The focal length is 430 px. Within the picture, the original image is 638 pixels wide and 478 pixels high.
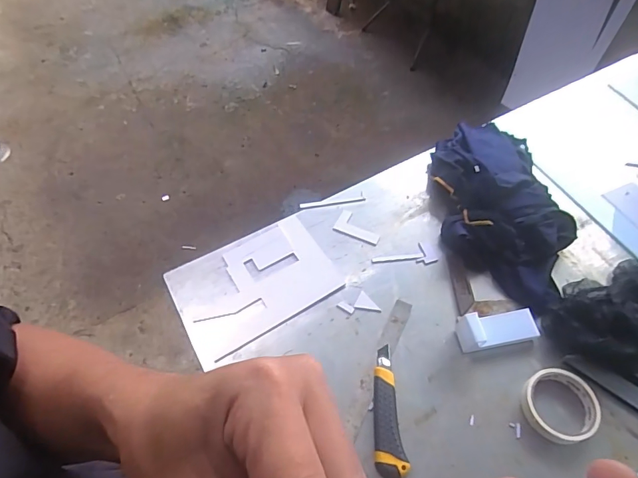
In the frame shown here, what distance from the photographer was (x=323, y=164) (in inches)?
80.25

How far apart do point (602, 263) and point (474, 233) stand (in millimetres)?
218

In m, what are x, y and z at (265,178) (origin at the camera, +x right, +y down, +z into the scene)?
(-0.247, -0.281, 1.980)

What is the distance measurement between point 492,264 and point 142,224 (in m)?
1.53

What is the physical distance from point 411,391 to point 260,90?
6.720 feet

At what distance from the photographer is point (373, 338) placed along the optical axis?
64.7cm

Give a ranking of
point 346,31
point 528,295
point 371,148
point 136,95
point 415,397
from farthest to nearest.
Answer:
point 346,31, point 136,95, point 371,148, point 528,295, point 415,397

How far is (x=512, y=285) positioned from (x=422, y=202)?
221 millimetres

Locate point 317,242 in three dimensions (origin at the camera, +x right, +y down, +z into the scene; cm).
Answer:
(-0.3, 0.6, 75.3)

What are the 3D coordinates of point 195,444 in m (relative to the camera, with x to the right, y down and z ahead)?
(-0.043, 0.072, 0.150)

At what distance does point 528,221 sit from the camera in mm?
698

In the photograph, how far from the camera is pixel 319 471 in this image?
0.14 m

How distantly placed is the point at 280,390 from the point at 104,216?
1.95 metres

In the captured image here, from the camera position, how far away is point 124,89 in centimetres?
240.4

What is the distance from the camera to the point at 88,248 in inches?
69.14

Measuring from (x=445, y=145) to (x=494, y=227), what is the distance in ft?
0.70

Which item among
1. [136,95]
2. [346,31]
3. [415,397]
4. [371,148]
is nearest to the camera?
[415,397]

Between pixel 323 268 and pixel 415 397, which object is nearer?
pixel 415 397

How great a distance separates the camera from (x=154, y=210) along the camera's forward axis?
1872mm

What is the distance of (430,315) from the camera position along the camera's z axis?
26.11 inches

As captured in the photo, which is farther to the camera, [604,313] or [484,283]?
[484,283]

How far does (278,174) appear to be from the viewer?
1990 millimetres
